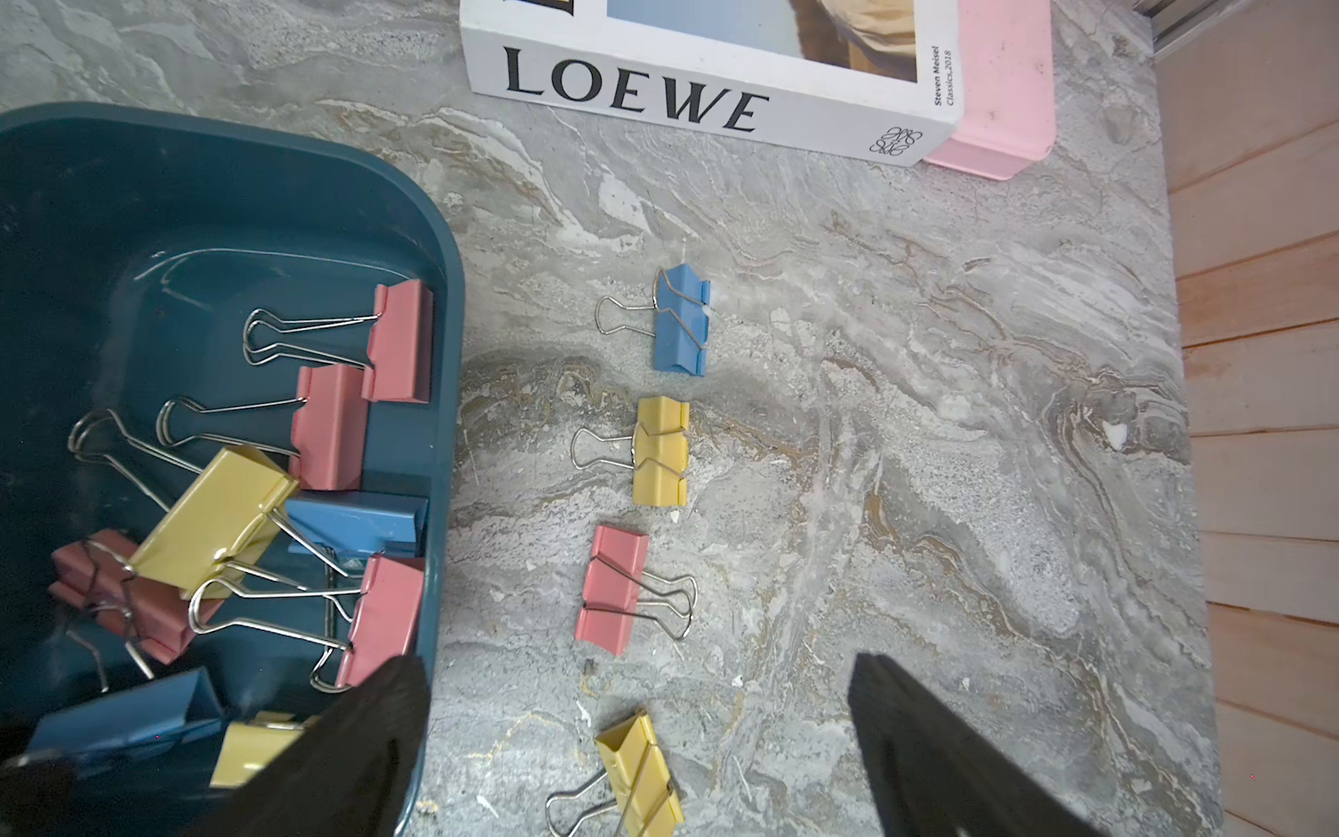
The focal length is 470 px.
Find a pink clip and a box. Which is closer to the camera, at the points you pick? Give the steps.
Pink clip: at (402, 329), depth: about 21.1 cm
Box: at (839, 77), depth: about 25.2 cm
Comparison: 21.1 < 25.2
Closer: pink clip
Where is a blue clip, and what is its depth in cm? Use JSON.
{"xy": [365, 524], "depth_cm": 19.9}
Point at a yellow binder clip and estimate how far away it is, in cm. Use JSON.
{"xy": [639, 777], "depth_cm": 21.4}
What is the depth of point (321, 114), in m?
0.233
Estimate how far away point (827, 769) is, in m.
0.252
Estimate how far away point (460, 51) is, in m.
0.251
